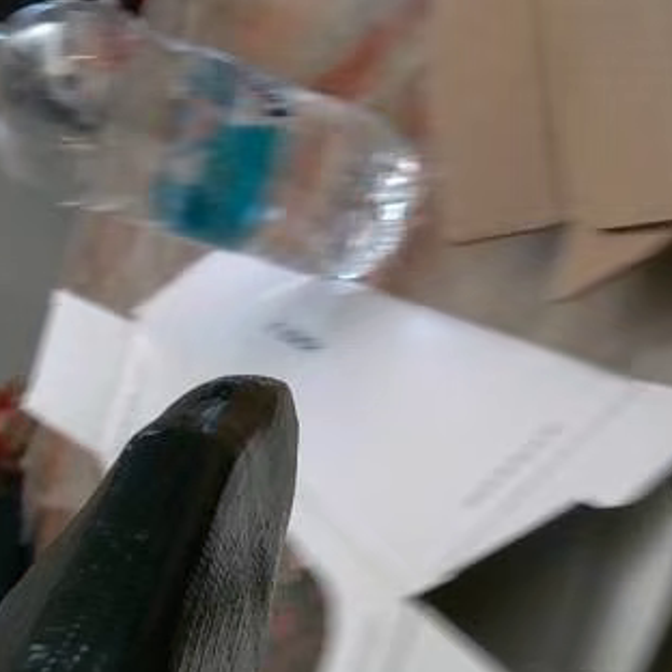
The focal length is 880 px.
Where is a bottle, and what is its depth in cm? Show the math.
Pixel: (115, 115)
Edges: (109, 208), (180, 44)
Size in pixels = √((180 - 109)² + (208 - 44)²) = 179 px
True size ≈ 4.9 cm
Depth = focal length · true size / size in pixels = 880 · 4.9 / 179 = 24.1 cm
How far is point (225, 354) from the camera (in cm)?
30.9
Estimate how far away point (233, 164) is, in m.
0.242
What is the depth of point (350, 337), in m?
0.246
